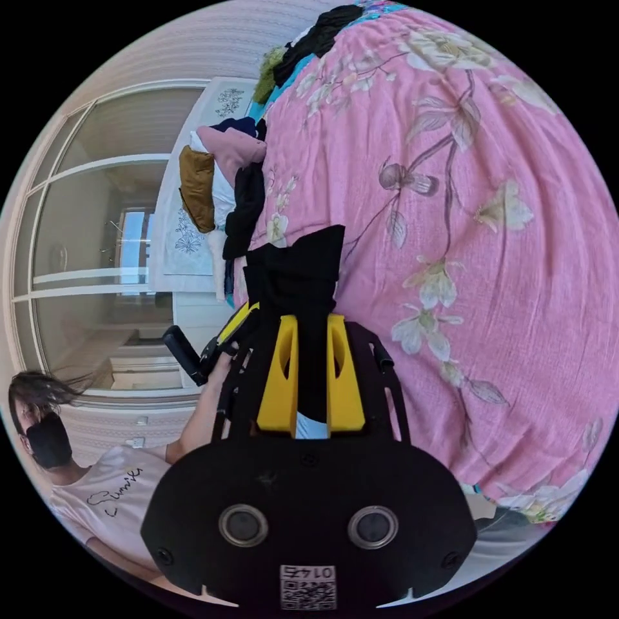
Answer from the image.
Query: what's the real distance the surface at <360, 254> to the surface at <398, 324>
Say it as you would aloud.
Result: seven centimetres
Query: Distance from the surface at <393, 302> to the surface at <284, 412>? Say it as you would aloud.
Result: eleven centimetres
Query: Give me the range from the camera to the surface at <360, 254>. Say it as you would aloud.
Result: fifteen centimetres
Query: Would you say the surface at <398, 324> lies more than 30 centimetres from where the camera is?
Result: no
